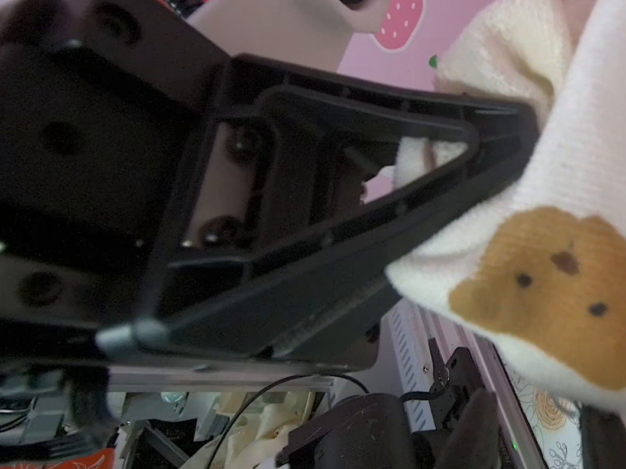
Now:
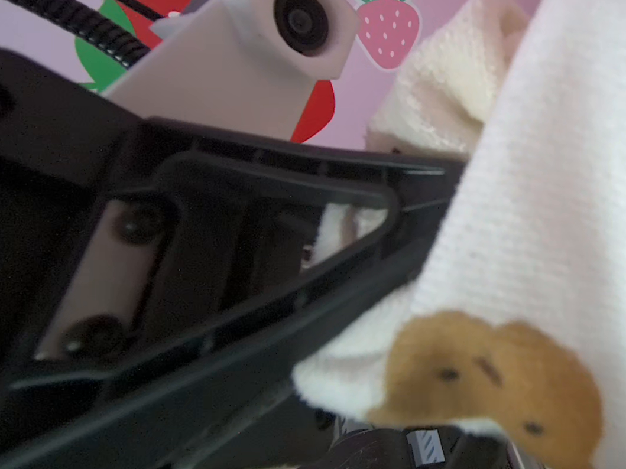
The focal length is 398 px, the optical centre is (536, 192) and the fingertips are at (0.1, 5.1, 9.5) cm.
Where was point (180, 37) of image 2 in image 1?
out of view
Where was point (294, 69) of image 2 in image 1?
[341, 20]
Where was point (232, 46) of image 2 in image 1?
out of view
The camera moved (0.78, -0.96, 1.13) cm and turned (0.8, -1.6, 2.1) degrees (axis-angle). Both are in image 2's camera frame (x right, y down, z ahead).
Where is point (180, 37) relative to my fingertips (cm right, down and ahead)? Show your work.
Match in image 1: out of view, so can't triangulate
Depth ≈ 10.9 cm
Right of the camera ≈ -9.8 cm
Down from the camera ≈ -4.0 cm
From the fingertips = (right, down, depth) − fingertips = (-9.8, -4.0, 10.9) − (0.1, 5.1, 9.5) = (-9.9, -9.1, 1.4) cm
Between the fingers? no
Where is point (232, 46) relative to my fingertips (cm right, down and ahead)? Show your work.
Match in image 1: out of view, so can't triangulate
Depth ≈ 11.8 cm
Right of the camera ≈ -9.0 cm
Down from the camera ≈ -4.0 cm
From the fingertips = (right, down, depth) − fingertips = (-9.0, -4.0, 11.8) − (0.1, 5.1, 9.5) = (-9.1, -9.1, 2.3) cm
Between the fingers? no
